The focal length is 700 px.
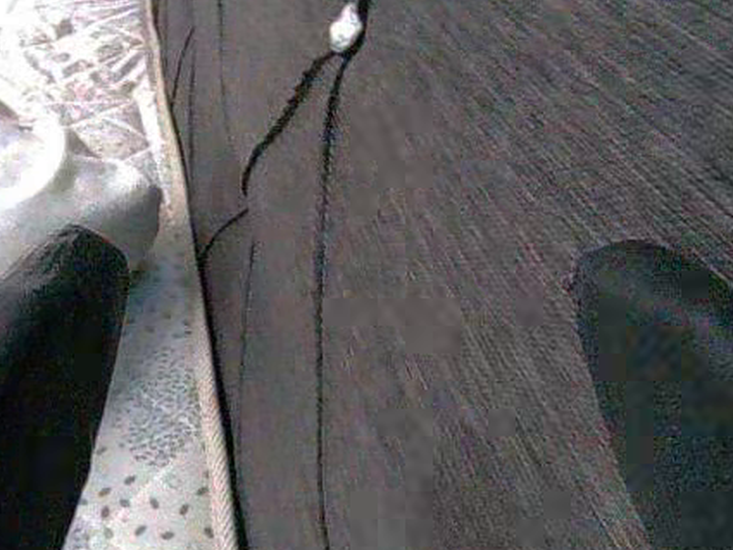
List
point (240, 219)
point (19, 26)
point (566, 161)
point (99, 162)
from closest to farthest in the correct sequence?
1. point (566, 161)
2. point (240, 219)
3. point (99, 162)
4. point (19, 26)

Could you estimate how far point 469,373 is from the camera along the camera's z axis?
16.6cm

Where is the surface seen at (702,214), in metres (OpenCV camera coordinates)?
(0.047, -0.009, 0.104)

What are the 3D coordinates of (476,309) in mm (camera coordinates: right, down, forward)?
(24, 8, 160)

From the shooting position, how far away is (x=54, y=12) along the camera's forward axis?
959 mm

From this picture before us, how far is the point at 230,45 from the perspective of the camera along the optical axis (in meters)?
0.44

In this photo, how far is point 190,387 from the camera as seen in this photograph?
54.1 cm

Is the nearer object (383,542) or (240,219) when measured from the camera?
(383,542)

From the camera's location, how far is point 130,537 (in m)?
0.45

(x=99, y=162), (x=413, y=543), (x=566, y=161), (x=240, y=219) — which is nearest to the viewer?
(x=566, y=161)

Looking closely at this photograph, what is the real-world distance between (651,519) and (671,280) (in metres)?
0.03

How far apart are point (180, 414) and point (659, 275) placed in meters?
0.48

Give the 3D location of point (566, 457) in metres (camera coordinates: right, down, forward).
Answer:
(0.035, 0.033, 0.133)

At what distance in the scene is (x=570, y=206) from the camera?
127mm

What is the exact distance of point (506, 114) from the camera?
0.14 meters

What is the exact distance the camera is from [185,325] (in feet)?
1.92

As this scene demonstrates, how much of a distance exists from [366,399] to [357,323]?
0.03 metres

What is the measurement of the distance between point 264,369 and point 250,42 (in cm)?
17.9

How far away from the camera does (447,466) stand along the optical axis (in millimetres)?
180

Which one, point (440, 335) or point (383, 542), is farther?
point (383, 542)

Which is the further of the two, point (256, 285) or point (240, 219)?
point (240, 219)

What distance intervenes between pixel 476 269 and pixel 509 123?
0.03 metres

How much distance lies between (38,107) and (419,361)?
751 mm
